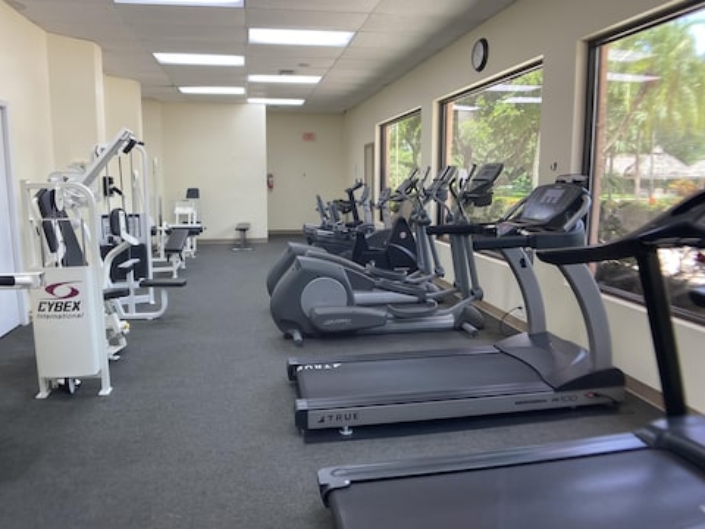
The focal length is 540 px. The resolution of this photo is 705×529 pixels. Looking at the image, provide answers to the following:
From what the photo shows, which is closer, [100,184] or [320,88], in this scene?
[100,184]

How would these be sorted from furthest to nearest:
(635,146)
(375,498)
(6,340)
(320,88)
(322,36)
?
1. (320,88)
2. (322,36)
3. (6,340)
4. (635,146)
5. (375,498)

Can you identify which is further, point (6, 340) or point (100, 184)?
point (100, 184)

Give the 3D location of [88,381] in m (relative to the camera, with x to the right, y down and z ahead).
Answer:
(-1.88, 0.83, 3.75)

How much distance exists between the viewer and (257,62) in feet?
24.7

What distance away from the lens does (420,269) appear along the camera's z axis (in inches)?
223

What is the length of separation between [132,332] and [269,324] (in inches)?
50.2

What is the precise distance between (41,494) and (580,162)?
416cm

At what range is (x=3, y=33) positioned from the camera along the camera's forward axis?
493 centimetres

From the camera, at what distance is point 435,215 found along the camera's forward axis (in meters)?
7.31

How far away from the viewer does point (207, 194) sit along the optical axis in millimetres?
11489

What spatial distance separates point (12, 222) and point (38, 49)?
215 cm

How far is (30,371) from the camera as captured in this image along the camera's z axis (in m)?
3.91

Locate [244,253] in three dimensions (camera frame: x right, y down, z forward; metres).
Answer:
(-2.07, -0.21, 10.21)

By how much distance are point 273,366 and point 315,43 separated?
168 inches

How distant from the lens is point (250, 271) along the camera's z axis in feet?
27.3

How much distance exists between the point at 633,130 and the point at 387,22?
2.85 m

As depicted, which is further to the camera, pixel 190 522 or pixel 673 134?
pixel 673 134

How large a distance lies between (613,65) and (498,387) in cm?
262

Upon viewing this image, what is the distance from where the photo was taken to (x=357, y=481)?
2.14 meters

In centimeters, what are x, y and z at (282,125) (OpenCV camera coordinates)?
(-173, -341, 1318)

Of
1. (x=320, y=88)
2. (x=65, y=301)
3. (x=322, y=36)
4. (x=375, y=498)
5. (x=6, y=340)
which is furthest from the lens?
(x=320, y=88)

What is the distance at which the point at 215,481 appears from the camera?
251cm
